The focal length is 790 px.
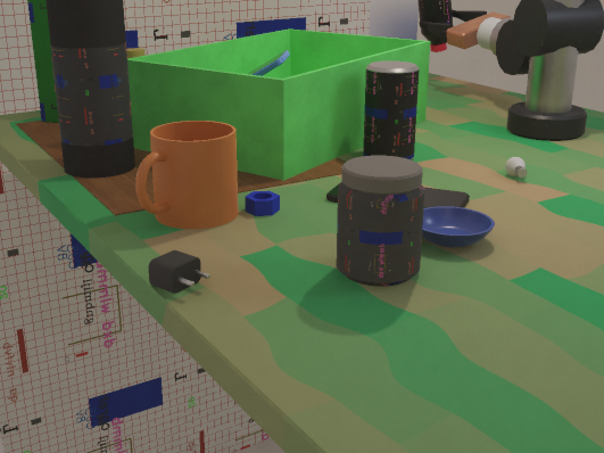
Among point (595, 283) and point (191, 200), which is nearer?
point (595, 283)

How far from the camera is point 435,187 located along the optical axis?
3.049 ft

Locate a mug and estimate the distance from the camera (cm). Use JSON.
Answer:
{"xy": [191, 174], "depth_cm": 77.7}

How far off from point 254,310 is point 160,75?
48.1cm

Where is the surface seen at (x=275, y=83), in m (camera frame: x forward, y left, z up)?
(0.913, 0.030, 0.165)

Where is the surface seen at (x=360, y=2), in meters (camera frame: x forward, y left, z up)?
(1.747, -0.127, 0.492)

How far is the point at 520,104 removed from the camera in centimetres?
118.7

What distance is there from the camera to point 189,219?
2.603 feet

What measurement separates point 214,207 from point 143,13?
82.0 centimetres

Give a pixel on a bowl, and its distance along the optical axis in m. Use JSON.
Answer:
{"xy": [455, 225], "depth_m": 0.796}

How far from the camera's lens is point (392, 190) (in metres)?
0.643

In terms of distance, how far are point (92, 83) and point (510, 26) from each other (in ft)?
2.162

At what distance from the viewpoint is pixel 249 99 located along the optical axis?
941 mm

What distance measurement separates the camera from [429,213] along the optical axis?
798 mm

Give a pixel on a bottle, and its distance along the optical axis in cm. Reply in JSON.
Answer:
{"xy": [435, 9], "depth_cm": 140.7}

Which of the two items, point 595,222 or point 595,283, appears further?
point 595,222

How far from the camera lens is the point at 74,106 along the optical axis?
92.4 centimetres

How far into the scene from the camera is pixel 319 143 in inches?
39.25

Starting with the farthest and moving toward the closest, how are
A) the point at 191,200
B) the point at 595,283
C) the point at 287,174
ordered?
the point at 287,174 → the point at 191,200 → the point at 595,283

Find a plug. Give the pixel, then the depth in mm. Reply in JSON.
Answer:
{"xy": [175, 271], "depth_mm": 654}

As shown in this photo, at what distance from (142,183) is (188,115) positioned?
0.267 m
